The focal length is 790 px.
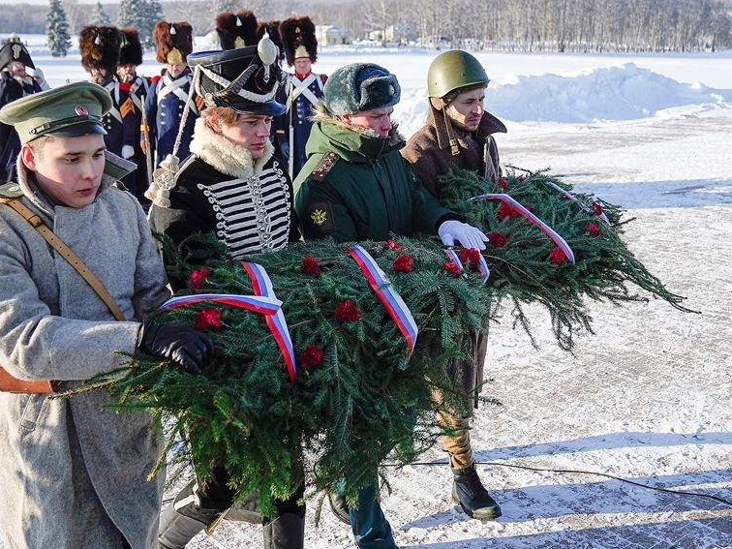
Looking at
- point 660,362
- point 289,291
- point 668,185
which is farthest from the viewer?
point 668,185

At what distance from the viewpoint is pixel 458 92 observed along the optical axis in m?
3.93

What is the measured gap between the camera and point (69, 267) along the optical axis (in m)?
2.24

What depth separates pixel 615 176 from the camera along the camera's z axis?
12.4 meters

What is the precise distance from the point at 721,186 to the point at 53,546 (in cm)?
1123

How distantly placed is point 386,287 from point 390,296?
0.05 metres

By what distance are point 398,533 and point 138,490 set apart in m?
1.65

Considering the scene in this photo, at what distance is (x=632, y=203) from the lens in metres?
10.3

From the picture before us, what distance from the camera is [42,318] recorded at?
6.87 ft

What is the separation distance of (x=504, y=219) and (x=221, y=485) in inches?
65.6

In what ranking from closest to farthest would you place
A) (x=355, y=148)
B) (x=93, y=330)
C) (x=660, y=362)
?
(x=93, y=330), (x=355, y=148), (x=660, y=362)

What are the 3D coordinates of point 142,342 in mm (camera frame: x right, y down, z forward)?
(-604, 183, 2100)

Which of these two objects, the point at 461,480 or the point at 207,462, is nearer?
the point at 207,462

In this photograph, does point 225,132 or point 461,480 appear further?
point 461,480

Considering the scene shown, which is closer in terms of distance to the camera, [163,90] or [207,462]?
[207,462]

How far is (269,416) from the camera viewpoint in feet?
7.25

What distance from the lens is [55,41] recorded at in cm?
6140

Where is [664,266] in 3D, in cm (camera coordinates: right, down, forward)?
(285, -8, 773)

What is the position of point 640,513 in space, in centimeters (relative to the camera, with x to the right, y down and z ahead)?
(130, 114, 386)

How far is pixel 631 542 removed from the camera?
363 cm

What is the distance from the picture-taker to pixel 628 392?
202 inches

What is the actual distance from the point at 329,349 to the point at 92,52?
5727mm

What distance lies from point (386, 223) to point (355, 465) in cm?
138
